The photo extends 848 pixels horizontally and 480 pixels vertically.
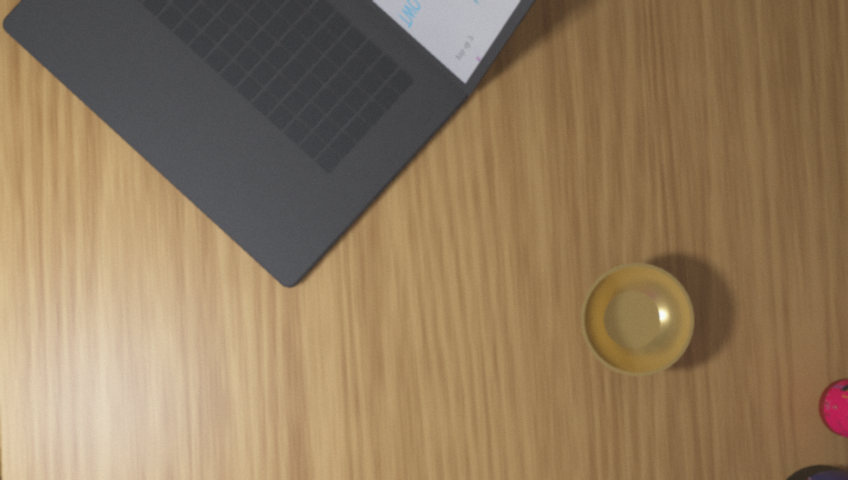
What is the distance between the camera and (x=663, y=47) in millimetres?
1085

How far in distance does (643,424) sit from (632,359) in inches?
2.33

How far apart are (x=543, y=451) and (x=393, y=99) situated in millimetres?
335

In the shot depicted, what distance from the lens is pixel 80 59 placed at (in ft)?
3.53

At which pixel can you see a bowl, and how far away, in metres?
[637,319], 1.065 metres

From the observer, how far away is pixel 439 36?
3.426ft

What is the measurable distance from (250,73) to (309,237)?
6.09 inches

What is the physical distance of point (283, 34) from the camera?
3.530 ft

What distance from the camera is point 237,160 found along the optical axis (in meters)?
1.07

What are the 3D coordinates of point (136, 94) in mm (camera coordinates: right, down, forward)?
(-254, -128, 1073)

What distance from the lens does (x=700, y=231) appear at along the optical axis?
1.07 m

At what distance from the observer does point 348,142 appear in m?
1.07

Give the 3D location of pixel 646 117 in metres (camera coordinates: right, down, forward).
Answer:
(0.198, -0.109, 1.081)

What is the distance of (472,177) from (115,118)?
319mm

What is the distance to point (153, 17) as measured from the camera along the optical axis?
42.43 inches
